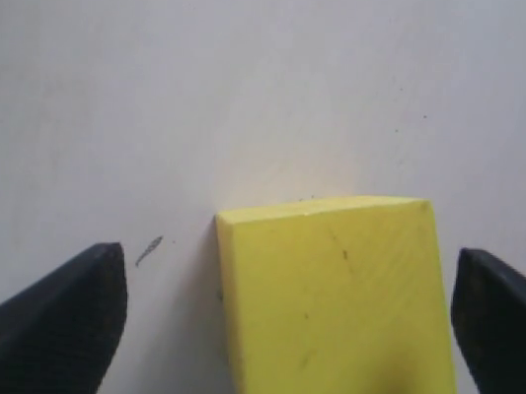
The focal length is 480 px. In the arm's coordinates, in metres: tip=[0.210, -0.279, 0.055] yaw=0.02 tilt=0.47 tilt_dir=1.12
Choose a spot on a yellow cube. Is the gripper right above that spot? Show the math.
Yellow cube: pixel (333, 303)
Going straight down, the gripper lands at: (289, 274)
Error right in the image: about 0.012 m
Error up in the image: about -0.007 m
Image right, in the arm's axes = (cos(yaw), sin(yaw)) = (cos(0.02), sin(0.02)) = (1.000, 0.020)
Image up, in the arm's axes = (-sin(yaw), cos(yaw)) = (-0.020, 1.000)
Move = error right * image right + error up * image up = 0.012 * (1.000, 0.020) + (-0.007) * (-0.020, 1.000) = (0.012, -0.007) m
New position = tip + move = (0.210, -0.279) + (0.012, -0.007) = (0.222, -0.286) m
Length of the move = sqrt(0.012^2 + (-0.007)^2) = 0.014 m
Lined up (within 0.02 m)? 0.014 < 0.02, so yes
